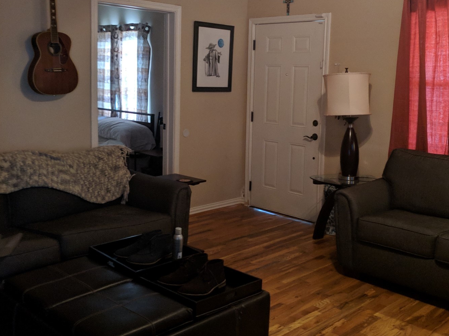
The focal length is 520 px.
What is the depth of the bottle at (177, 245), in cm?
308.7
